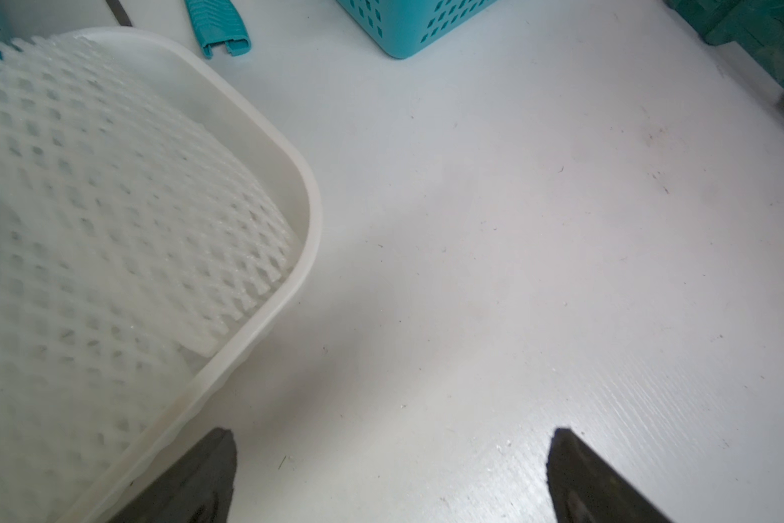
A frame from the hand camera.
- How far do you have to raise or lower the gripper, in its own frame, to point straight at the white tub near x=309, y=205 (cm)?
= up 4.0
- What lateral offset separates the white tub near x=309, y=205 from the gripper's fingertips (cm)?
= left 3.6
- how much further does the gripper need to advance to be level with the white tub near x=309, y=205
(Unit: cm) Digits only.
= 7.6
